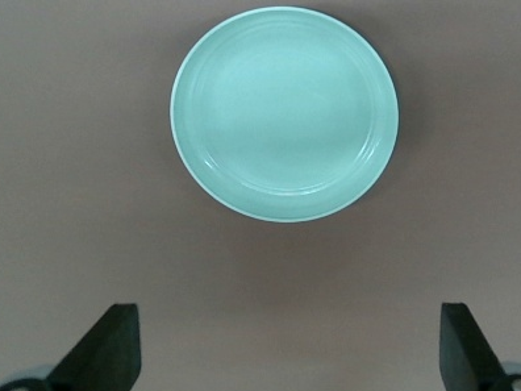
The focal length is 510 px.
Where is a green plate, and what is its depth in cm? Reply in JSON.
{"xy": [286, 105], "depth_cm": 45.9}
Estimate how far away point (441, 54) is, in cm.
45.0
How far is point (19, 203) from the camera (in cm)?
49.5
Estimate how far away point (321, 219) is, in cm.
49.7
